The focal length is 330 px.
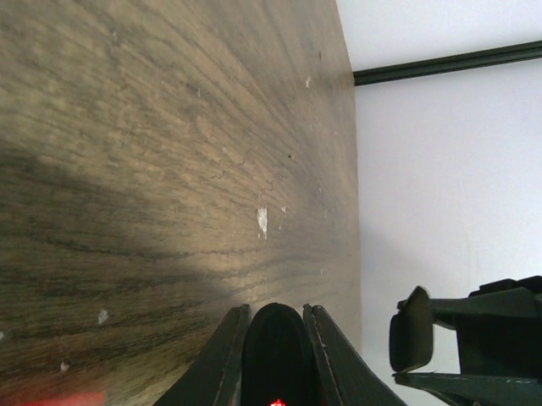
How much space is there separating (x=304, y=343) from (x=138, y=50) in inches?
3.90

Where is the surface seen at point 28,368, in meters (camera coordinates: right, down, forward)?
(-0.051, 0.034, 0.068)

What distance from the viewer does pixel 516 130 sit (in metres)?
0.76

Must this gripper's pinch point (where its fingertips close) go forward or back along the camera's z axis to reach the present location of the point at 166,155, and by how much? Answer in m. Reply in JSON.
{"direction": "forward", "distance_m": 0.020}

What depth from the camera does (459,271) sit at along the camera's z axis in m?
0.74

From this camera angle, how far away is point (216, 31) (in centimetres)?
15.4

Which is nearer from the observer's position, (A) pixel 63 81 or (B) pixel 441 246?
(A) pixel 63 81

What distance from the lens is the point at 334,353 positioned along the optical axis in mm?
64

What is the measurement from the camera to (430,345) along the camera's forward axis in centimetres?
17.4

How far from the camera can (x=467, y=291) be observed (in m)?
0.73

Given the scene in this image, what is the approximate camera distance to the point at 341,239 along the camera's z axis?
50.6 cm

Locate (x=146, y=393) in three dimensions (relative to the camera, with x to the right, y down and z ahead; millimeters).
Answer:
(-39, 58, 101)

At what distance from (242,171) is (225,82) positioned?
0.147 ft

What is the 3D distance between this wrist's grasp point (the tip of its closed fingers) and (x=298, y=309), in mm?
178

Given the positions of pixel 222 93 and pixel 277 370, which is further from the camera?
pixel 222 93

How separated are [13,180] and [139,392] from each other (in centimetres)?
7.0

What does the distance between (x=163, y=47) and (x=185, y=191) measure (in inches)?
2.04

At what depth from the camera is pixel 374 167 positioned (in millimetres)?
836

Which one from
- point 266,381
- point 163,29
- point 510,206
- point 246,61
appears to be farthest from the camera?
point 510,206

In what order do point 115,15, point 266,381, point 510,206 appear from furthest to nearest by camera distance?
point 510,206
point 115,15
point 266,381

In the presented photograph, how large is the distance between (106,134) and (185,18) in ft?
0.23

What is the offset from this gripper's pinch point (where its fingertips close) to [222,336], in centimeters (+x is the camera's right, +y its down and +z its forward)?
(-1.2, -0.6, -2.3)

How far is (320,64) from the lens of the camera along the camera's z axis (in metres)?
0.41

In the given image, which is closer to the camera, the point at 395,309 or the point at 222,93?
the point at 222,93

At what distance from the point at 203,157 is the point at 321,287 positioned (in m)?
0.25

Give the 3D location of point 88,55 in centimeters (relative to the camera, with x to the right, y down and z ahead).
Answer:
(-4.9, -4.0, 8.6)

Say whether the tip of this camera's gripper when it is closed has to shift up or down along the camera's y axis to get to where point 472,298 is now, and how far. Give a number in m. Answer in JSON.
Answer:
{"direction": "down", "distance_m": 0.025}
